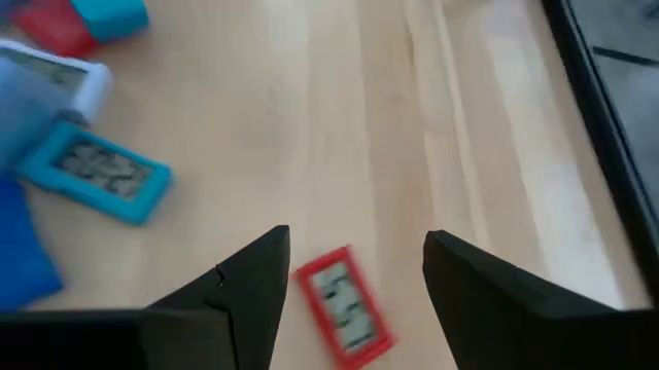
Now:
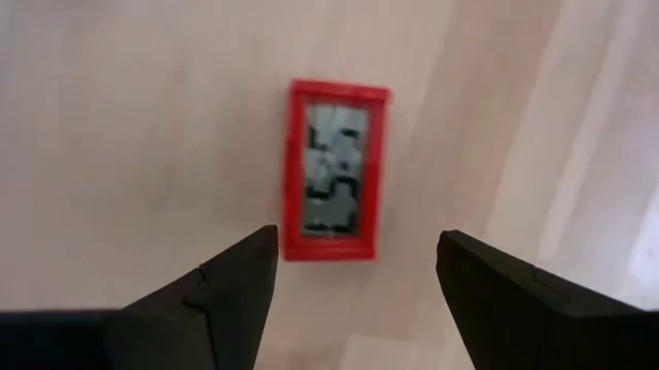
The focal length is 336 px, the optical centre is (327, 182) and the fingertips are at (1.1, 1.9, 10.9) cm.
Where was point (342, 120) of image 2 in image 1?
[332, 274]
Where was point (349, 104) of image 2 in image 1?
[331, 264]
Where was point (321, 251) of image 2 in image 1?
[362, 356]
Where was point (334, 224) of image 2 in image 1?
[361, 335]
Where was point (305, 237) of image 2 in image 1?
[349, 354]
